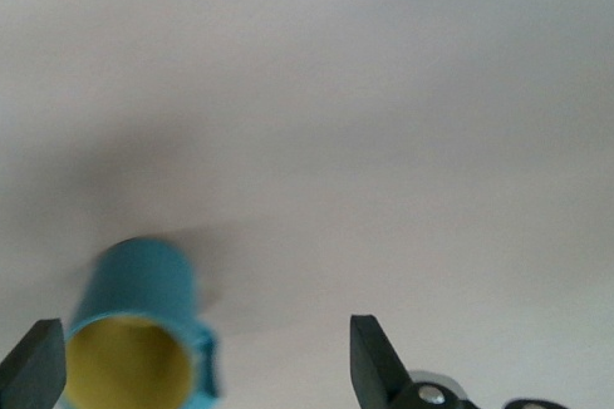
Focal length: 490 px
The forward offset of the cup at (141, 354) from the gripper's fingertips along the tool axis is 16 cm.
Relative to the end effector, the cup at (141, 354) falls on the left.
